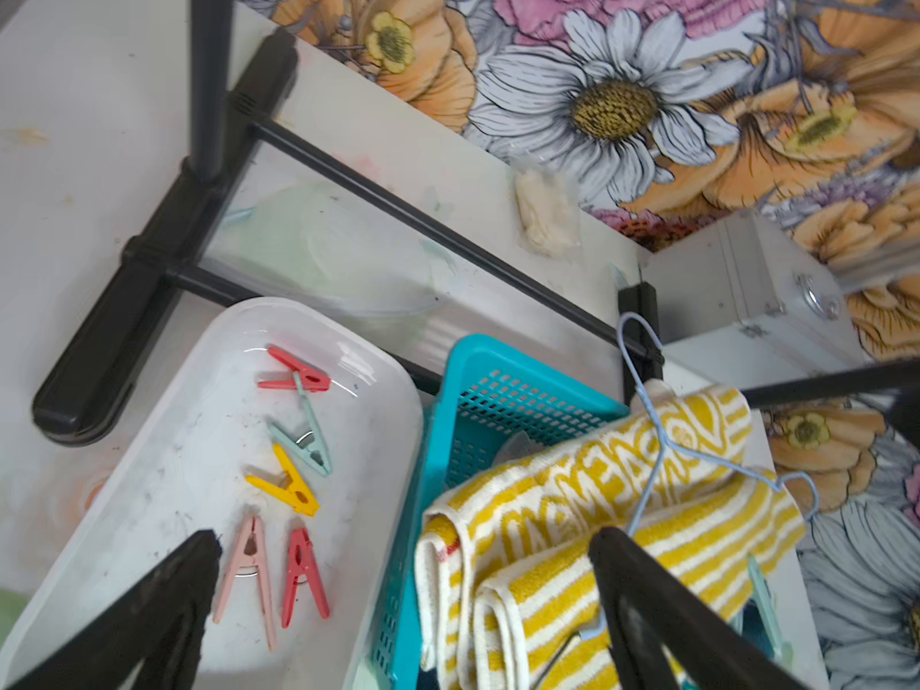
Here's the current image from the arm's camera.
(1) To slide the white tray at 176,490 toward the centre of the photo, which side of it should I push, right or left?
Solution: Left
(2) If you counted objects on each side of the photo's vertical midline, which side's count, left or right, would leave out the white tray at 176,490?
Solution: Right
